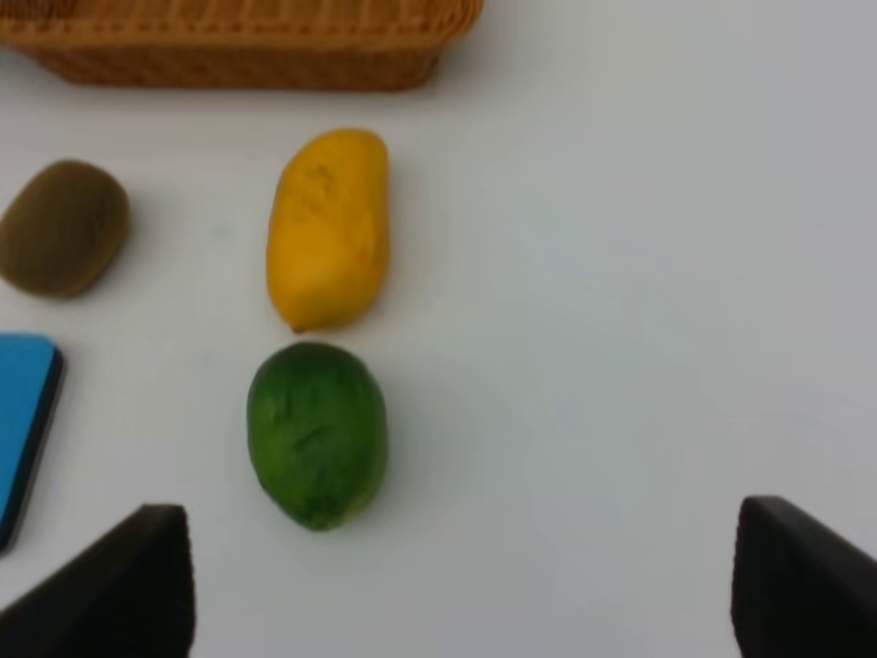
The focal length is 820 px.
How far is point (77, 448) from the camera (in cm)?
38.7
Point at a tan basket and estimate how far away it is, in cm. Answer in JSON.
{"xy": [276, 44], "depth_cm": 42.3}
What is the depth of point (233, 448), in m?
0.385
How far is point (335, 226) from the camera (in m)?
0.386
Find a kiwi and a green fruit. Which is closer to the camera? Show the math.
Kiwi: pixel (65, 225), depth ≈ 41.0 cm
Green fruit: pixel (315, 407), depth ≈ 32.4 cm
Comparison: 32.4 < 41.0
Closer to the camera: green fruit
